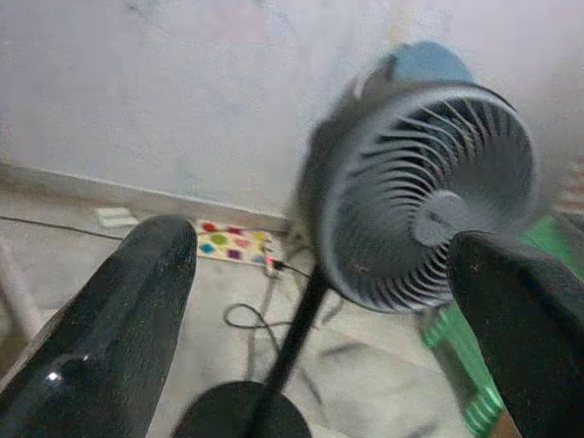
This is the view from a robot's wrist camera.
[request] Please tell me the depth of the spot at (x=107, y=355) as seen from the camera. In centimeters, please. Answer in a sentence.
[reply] The z-distance from the camera to the spot at (x=107, y=355) is 5.7 cm.
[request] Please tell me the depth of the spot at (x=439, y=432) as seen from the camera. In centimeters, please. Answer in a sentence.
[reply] The z-distance from the camera to the spot at (x=439, y=432) is 98.7 cm.
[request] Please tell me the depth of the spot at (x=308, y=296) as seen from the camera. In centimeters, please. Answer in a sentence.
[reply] The z-distance from the camera to the spot at (x=308, y=296) is 60.8 cm.
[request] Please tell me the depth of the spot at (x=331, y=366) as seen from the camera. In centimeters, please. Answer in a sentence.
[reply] The z-distance from the camera to the spot at (x=331, y=366) is 105.7 cm.
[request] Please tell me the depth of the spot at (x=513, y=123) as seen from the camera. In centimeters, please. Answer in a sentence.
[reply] The z-distance from the camera to the spot at (x=513, y=123) is 38.8 cm.
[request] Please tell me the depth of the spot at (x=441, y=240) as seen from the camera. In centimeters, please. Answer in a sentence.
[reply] The z-distance from the camera to the spot at (x=441, y=240) is 41.5 cm.
